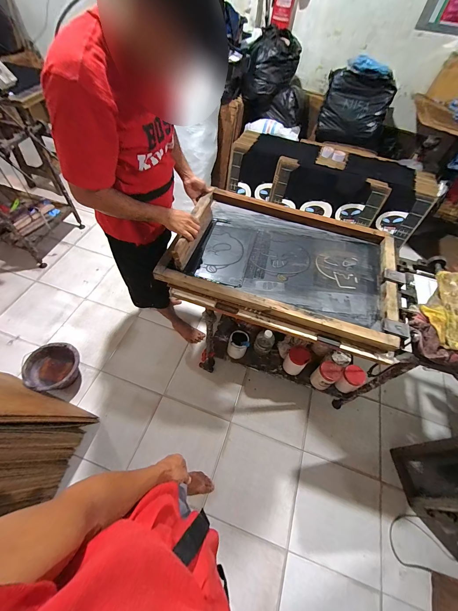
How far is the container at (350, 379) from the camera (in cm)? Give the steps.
Edge pixels: (358, 366), (342, 393)
True size ≈ 15.8 cm
Size in pixels = √((358 - 342)² + (393 - 366)²) = 31 px
Focal length ≈ 250 px
Distance from the camera = focal length · true size / size in pixels = 250 · 15.8 / 31 = 127.4 cm
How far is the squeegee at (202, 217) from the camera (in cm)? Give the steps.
Edge pixels: (212, 195), (175, 266)
True size ≈ 30.9 cm
Size in pixels = √((212 - 175)² + (266 - 195)²) = 80 px
Distance from the camera = focal length · true size / size in pixels = 250 · 30.9 / 80 = 96.6 cm
